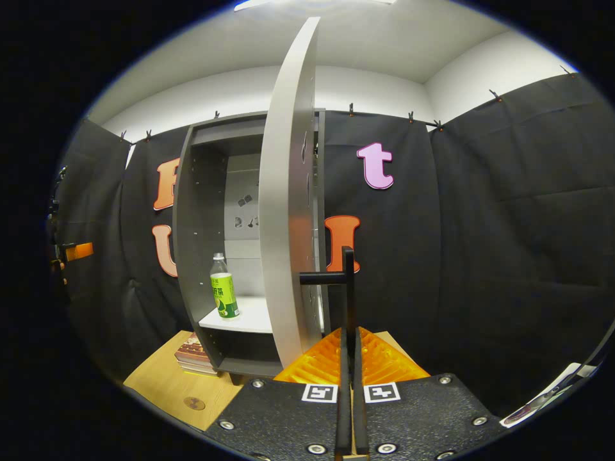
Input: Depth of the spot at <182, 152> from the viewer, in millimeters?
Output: Estimated at 312 mm.
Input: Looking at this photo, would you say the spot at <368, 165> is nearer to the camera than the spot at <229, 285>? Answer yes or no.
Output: No.
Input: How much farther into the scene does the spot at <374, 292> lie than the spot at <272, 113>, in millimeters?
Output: Roughly 682 mm farther from the camera.
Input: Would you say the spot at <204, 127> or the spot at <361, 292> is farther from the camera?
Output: the spot at <361, 292>
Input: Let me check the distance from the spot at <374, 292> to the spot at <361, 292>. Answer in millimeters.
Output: 56 mm
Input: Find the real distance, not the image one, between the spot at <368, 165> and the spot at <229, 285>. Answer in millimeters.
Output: I get 711 mm.
